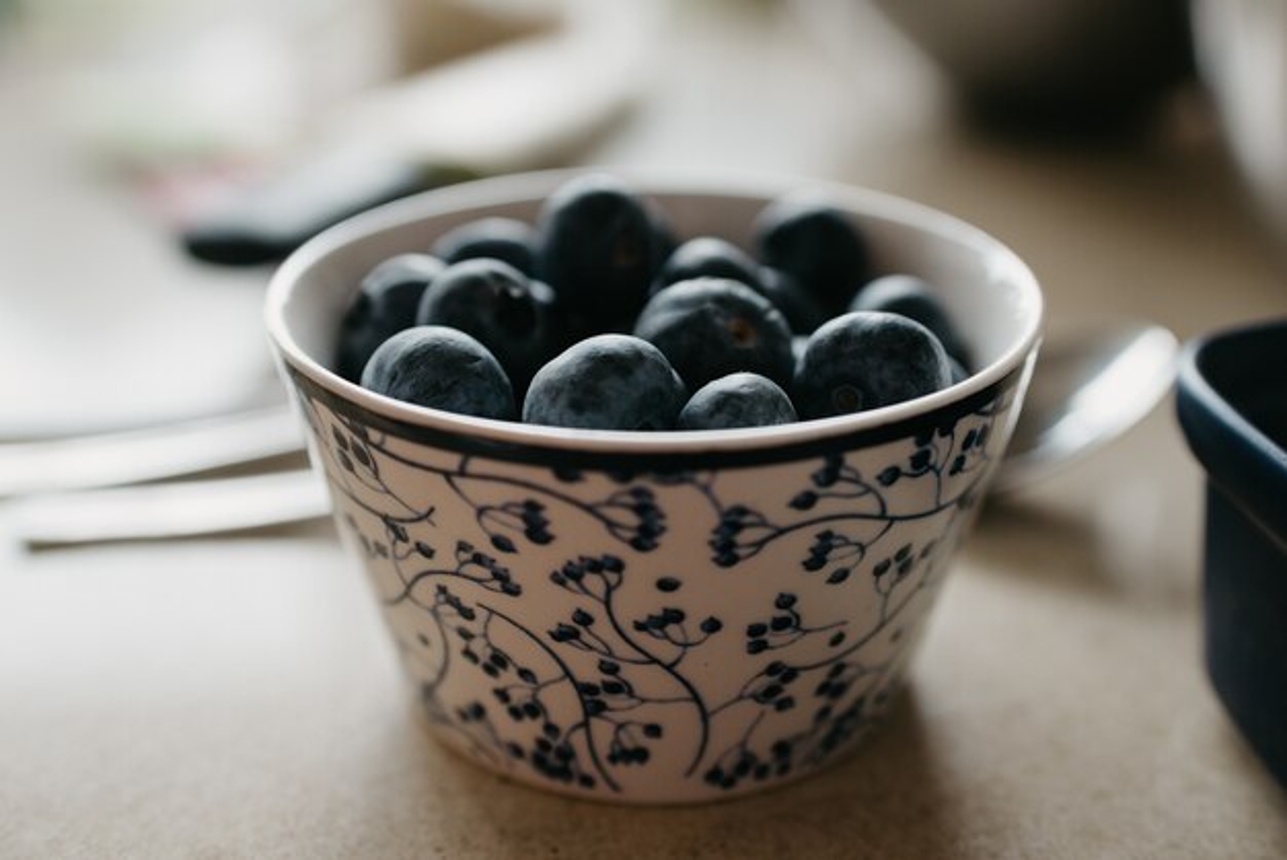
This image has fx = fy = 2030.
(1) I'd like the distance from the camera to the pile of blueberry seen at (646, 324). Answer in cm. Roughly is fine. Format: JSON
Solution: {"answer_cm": 25}
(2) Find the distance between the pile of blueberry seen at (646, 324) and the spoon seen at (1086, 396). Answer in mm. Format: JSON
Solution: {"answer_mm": 94}
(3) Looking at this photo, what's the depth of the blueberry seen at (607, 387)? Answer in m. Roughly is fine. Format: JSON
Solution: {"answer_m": 0.23}
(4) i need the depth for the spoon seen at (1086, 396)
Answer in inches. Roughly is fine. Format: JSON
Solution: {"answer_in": 12}
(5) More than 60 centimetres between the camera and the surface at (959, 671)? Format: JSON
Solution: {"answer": false}
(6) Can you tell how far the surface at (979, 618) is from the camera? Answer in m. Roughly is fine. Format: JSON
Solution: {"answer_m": 0.29}
